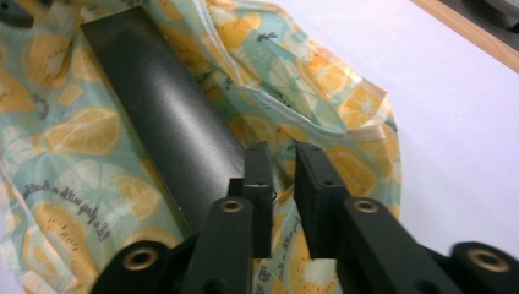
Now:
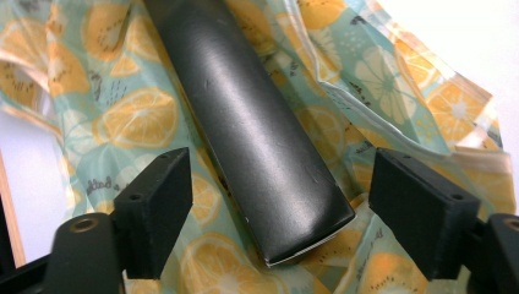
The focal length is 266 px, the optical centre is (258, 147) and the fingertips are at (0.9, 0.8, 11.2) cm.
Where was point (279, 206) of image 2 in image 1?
[209, 194]
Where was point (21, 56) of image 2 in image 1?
out of view
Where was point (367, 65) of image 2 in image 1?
[276, 73]
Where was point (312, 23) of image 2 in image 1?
[229, 43]
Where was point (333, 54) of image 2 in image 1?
[251, 67]
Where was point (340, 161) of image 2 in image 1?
[274, 158]
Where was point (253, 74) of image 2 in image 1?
[184, 85]
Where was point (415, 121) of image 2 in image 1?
[317, 113]
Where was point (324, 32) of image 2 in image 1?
[240, 49]
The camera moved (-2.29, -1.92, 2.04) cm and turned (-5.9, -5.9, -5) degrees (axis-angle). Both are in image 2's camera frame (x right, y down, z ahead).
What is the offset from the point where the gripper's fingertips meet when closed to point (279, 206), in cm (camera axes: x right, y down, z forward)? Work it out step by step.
In image 1: (209, 194)
Lens distortion: small
Without the rotation = (209, 194) rotated by (5.9, 5.9, 5) degrees = (235, 163)
Disparity in x = 235 − 279 = -44 px
Pixels from centre = 235 − 258 = -23 px
Depth = (focal length × move right − pixels from centre × move ahead) / disparity = (266 × (-2.29) − (-23) × 2.04) / (-44) = (-609.14 − (-46.92)) / (-44) = -562.22 / (-44) = 12.8 cm
Right of the camera = (x − centre x) × depth / focal length = (279 − 258) × 12.8 / 266 = 1.0 cm
Down from the camera = (y − centre y) × depth / focal length = (206 − 147) × 12.8 / 266 = 2.8 cm
From the fingertips = (right, down, depth) − fingertips = (1.0, 2.8, 12.8) − (0.9, 0.8, 11.2) = (0.1, 2.0, 1.6) cm
If I closed now, would that point be between the fingertips? no
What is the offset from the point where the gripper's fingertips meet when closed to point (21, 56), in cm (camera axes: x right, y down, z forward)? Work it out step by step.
In image 1: out of view, so can't triangulate
Estimated depth ≈ 15.8 cm
Right of the camera = (x − centre x) × depth / focal length = (21 − 258) × 15.8 / 266 = -14.1 cm
Down from the camera = (y − centre y) × depth / focal length = (56 − 147) × 15.8 / 266 = -5.4 cm
From the fingertips = (right, down, depth) − fingertips = (-14.1, -5.4, 15.8) − (0.9, 0.8, 11.2) = (-15.0, -6.2, 4.6) cm
If I closed now, would that point be between the fingertips? no
